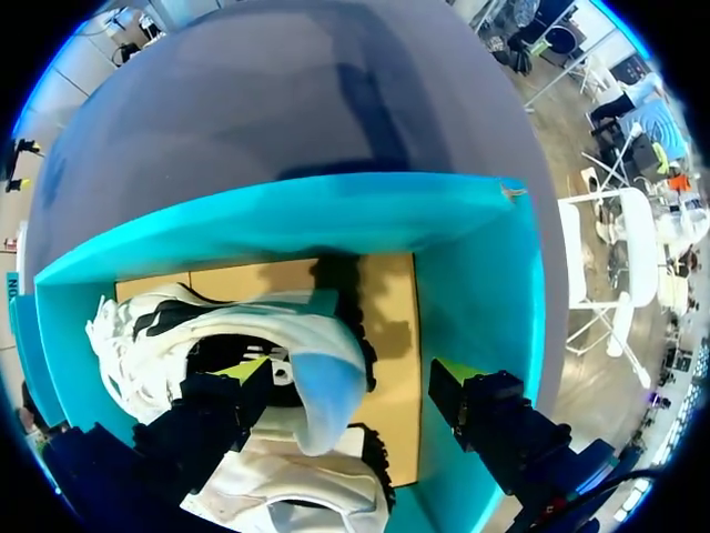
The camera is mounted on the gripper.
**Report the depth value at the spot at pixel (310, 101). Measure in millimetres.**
The camera is separated from the spot at pixel (310, 101) by 203 millimetres.

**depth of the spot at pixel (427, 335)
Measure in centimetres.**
Along the camera's viewing axis, the spot at pixel (427, 335) is 18.1 centimetres out.

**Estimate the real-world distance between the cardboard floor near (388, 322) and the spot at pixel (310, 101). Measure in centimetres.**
Straight-line distance, the cardboard floor near (388, 322) to the spot at pixel (310, 101): 24.2 centimetres.

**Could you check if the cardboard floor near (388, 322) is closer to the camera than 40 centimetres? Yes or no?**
yes

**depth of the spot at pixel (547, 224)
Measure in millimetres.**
Looking through the camera, the spot at pixel (547, 224) is about 217 millimetres away.

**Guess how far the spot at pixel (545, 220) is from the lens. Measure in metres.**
The spot at pixel (545, 220) appears at a camera distance of 0.217 metres.

